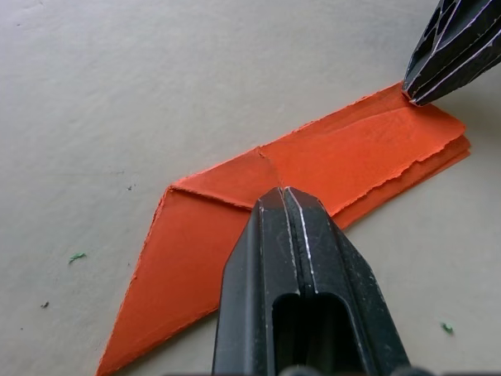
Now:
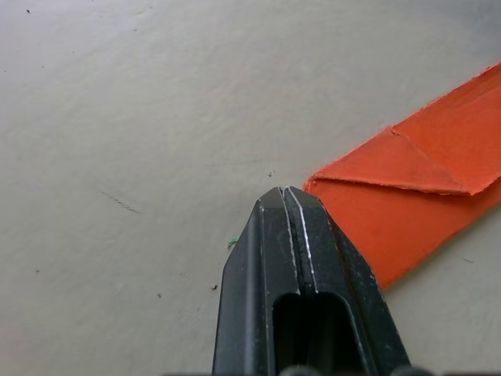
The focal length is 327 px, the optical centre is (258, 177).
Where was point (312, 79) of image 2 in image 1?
[194, 93]
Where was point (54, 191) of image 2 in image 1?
out of view
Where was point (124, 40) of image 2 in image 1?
[2, 34]
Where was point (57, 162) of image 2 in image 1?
out of view
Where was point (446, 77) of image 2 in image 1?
[325, 102]
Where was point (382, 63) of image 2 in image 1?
[266, 83]
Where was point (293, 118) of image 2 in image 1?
[165, 132]
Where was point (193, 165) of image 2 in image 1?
[50, 173]
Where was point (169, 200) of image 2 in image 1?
[16, 208]
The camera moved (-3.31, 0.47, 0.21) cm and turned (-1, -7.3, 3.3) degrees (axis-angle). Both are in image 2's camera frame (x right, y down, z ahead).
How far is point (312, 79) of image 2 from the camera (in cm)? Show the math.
Match in image 1: (194, 93)
Lens distortion: small
With the camera's turn undone = (194, 93) rotated by (1, 7.3, -3.3) degrees = (231, 91)
Disparity in x = 231 − 312 = -81 px
Pixels from centre = 231 − 258 = -27 px
Depth = (focal length × move right − pixels from centre × move ahead) / disparity = (327 × (-3.31) − (-27) × 0.21) / (-81) = (-1082.37 − (-5.67)) / (-81) = -1076.7 / (-81) = 13.3 cm
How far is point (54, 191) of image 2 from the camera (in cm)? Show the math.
Match in image 1: out of view, so can't triangulate
Depth ≈ 11.1 cm
